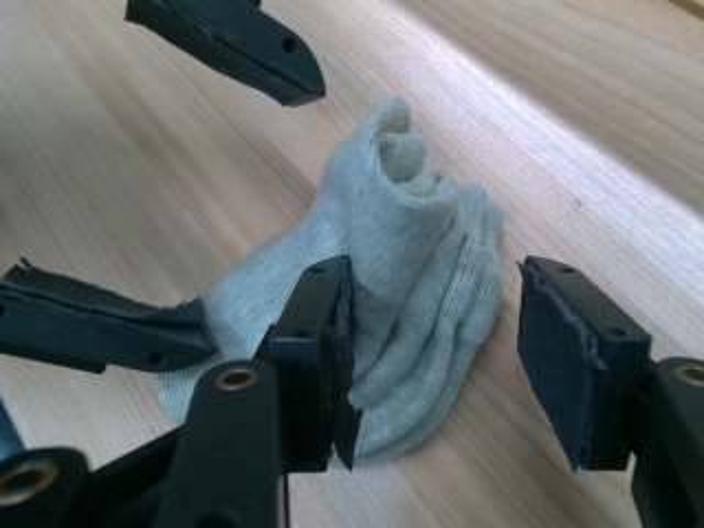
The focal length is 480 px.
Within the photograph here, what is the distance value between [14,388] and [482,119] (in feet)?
0.537

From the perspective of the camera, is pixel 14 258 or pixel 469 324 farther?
pixel 14 258

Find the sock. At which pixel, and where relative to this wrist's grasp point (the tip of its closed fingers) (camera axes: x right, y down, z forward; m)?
[414,254], offset (-0.008, -0.008, -0.026)

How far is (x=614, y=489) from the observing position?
0.320 feet

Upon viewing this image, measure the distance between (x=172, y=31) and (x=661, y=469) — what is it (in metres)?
0.118

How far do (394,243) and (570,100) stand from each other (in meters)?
0.076

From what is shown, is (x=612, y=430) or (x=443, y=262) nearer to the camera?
(x=612, y=430)

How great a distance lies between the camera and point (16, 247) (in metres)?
0.173

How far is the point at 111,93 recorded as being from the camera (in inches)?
7.02

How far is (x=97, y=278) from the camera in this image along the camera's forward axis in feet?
0.520

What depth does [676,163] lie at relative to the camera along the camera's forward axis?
11.0 cm

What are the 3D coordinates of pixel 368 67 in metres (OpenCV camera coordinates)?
(0.005, -0.060, 0.146)

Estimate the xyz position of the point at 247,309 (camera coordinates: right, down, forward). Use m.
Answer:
(-0.020, 0.009, 0.096)

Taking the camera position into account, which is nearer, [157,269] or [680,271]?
[680,271]

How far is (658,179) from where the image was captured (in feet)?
0.361

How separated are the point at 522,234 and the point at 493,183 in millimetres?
16

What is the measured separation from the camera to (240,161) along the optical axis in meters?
0.152

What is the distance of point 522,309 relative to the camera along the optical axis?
0.088 meters
